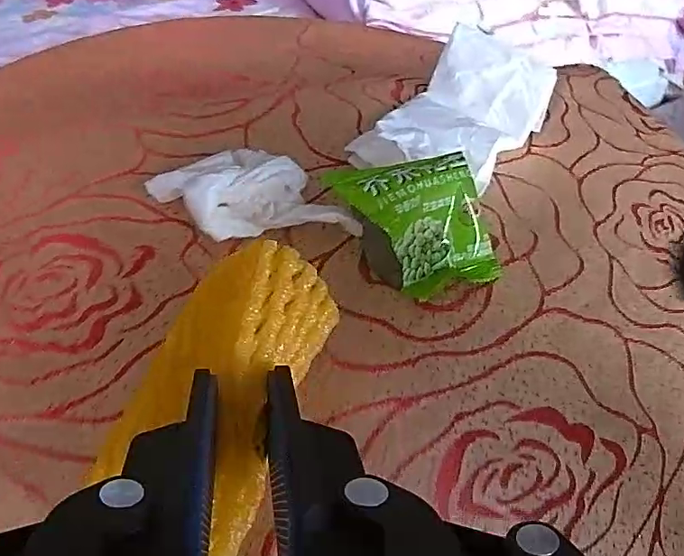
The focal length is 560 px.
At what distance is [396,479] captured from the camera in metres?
0.157

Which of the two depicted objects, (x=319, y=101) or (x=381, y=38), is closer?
(x=319, y=101)

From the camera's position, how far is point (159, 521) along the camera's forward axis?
6.9cm

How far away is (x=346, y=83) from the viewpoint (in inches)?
11.76

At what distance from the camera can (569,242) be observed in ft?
0.783

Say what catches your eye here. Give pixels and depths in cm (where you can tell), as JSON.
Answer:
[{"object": "yellow foam net sleeve", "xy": [244, 319]}, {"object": "white plastic bag", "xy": [469, 97], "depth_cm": 27.6}, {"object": "green snack packet", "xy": [430, 224], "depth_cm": 19.6}, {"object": "crumpled white tissue", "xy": [240, 191], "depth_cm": 19.1}]

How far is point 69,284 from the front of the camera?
0.589 feet

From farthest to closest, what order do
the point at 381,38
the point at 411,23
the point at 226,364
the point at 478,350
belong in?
the point at 411,23, the point at 381,38, the point at 478,350, the point at 226,364

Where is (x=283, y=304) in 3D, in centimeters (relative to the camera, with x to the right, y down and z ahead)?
(-1.3, 0.6, 12.9)

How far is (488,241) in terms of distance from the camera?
21.2 cm

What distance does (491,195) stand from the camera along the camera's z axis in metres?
0.249

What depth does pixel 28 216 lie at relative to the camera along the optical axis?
196 millimetres

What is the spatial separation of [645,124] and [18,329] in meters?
0.381

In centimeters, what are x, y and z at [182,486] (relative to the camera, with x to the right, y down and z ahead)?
(-2.2, 3.1, 7.5)

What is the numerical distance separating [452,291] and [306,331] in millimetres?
88

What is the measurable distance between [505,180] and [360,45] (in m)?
0.156

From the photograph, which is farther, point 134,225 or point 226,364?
point 134,225

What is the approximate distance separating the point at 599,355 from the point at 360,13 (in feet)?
1.610
